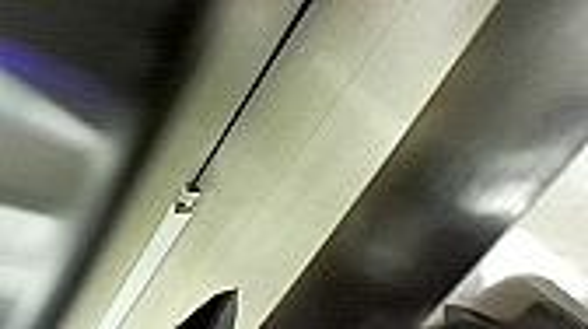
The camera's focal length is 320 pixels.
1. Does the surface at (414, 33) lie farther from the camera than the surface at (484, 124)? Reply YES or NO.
YES.
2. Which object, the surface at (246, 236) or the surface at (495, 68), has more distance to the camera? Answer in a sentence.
The surface at (246, 236), it's more distant.
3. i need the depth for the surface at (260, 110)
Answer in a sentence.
I'd say 782 mm.
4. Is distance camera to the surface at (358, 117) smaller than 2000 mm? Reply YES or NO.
YES.
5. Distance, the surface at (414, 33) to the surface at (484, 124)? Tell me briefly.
About 749 mm apart.
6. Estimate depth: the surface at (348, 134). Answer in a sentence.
It's roughly 878 mm from the lens.
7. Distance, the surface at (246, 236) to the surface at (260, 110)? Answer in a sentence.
It comes to 430 mm.
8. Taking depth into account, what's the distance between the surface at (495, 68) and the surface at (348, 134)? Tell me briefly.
Close to 753 mm.
